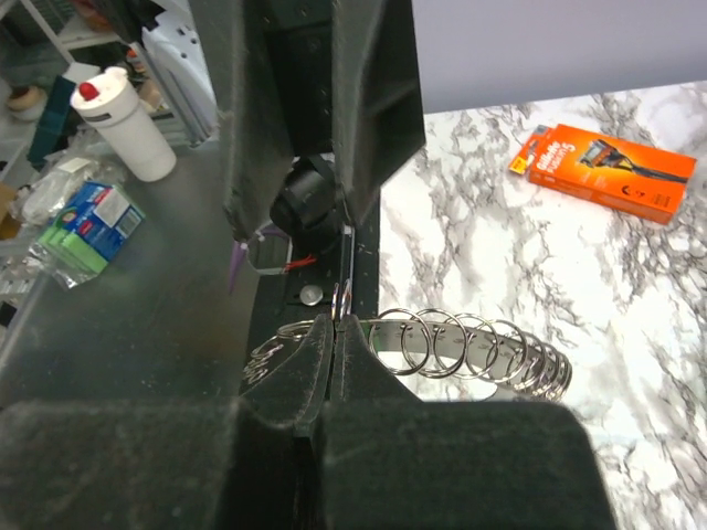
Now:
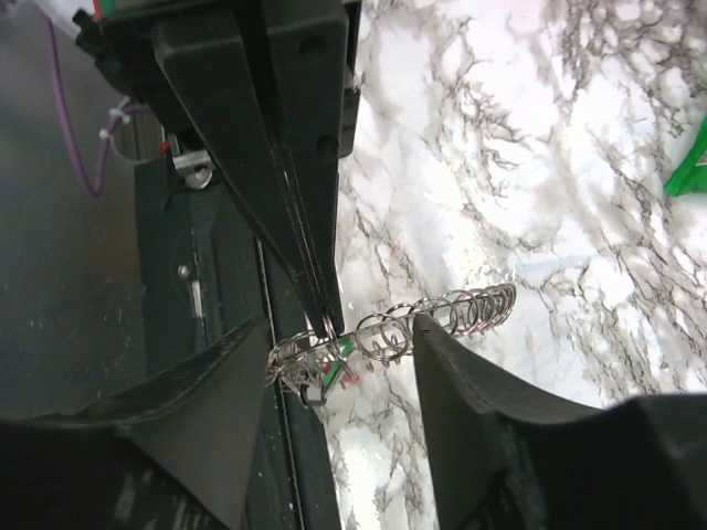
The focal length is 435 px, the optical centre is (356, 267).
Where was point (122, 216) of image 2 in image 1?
[240, 312]
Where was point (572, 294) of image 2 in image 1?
[618, 470]
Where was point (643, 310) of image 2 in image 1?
[685, 502]
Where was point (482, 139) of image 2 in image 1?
[549, 318]
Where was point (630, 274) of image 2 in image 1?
[673, 464]
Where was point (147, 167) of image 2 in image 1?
[271, 278]
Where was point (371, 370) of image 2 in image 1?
hidden
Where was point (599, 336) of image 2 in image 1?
[642, 516]
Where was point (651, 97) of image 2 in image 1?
[697, 314]
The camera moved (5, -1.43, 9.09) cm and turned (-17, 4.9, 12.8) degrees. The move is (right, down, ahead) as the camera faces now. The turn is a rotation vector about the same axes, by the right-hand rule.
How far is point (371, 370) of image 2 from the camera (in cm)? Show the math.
Match in image 1: hidden, so can't triangulate
Depth ≈ 37.0 cm
